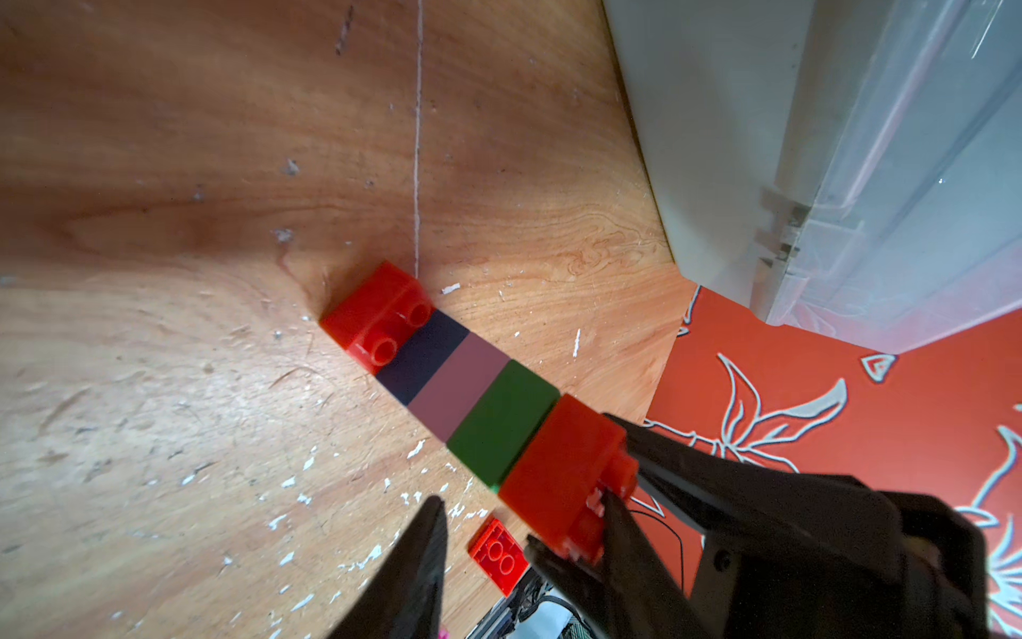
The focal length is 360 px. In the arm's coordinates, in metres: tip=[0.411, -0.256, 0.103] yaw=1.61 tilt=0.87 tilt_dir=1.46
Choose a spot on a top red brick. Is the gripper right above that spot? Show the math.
Top red brick: at (558, 470)
Going straight down, the gripper lands at: (507, 503)
Gap right in the image ≈ 0.011 m
Gap up in the image ≈ 0.010 m
Image right, in the arm's axes = (cos(yaw), sin(yaw)) = (cos(1.61), sin(1.61)) = (-0.039, 0.999)
Image up, in the arm's axes = (-sin(yaw), cos(yaw)) = (-0.999, -0.039)
Move = gap right × image right + gap up × image up = 0.011 × (-0.039, 0.999) + 0.010 × (-0.999, -0.039) = (-0.010, 0.011) m
New position = tip + move = (0.411, -0.256) + (-0.010, 0.011) = (0.401, -0.245) m
Length of the move = √((-0.010)² + 0.011²) = 0.015 m
Lined up (within 0.02 m)? 0.015 < 0.02, so yes
